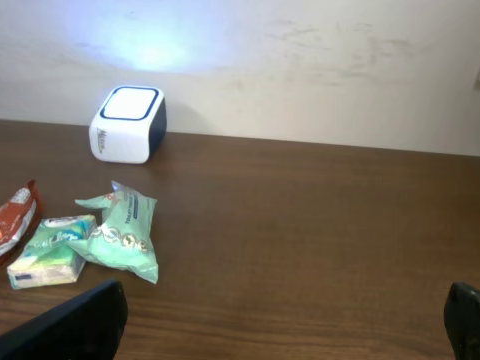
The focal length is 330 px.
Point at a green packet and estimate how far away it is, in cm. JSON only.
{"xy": [117, 248], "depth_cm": 29.7}
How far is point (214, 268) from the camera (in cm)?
32.9
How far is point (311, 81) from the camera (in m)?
0.574
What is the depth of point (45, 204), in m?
0.401
